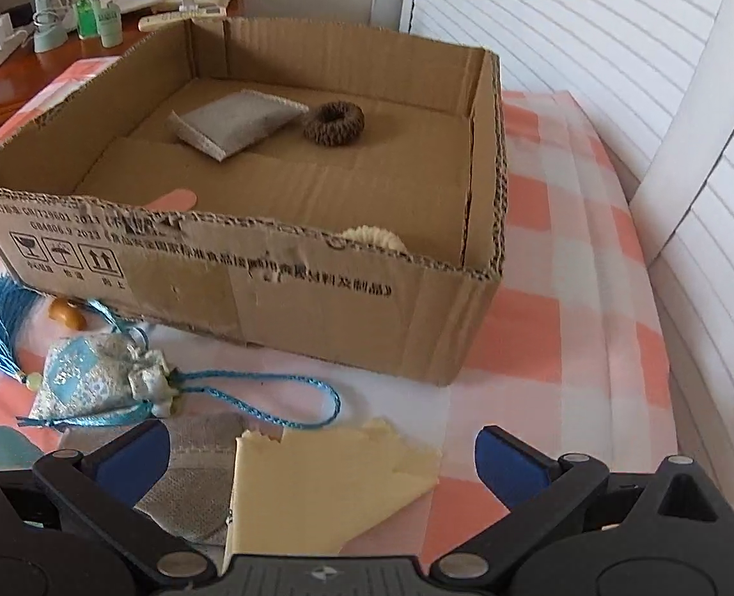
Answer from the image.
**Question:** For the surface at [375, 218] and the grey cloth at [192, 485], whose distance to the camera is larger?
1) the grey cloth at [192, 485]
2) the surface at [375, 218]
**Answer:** 2) the surface at [375, 218]

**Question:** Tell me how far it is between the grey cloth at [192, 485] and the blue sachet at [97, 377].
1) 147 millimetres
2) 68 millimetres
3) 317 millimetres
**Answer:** 2) 68 millimetres

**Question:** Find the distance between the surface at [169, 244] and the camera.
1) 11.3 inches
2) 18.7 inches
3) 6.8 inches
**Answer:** 3) 6.8 inches

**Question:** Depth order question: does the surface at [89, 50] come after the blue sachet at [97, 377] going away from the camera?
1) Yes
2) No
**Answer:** 1) Yes

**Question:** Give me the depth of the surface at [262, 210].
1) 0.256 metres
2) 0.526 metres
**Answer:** 1) 0.256 metres

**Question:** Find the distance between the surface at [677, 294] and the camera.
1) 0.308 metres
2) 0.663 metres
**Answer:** 1) 0.308 metres

